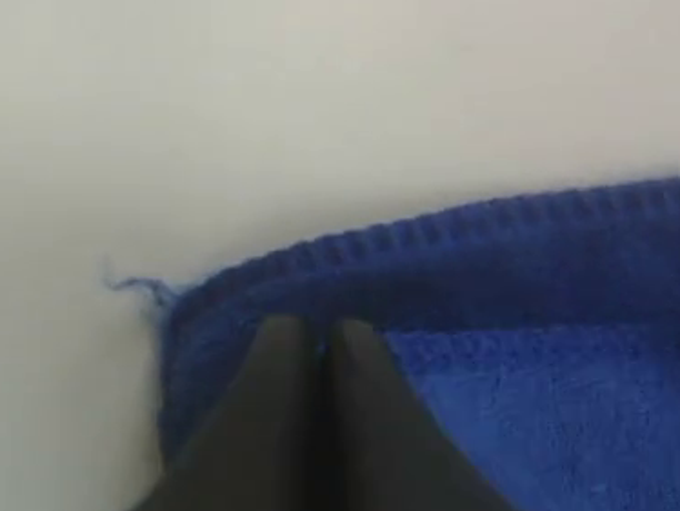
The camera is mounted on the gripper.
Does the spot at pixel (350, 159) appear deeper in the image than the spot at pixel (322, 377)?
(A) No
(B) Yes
B

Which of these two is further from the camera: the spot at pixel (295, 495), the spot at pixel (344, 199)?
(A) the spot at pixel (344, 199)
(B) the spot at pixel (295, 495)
A

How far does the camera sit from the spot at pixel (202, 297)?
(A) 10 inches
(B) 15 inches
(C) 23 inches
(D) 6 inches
D

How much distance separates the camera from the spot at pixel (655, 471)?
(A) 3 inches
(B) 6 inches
B

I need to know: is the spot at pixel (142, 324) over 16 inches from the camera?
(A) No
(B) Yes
A

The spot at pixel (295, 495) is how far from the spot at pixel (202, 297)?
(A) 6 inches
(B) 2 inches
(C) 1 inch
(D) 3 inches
D

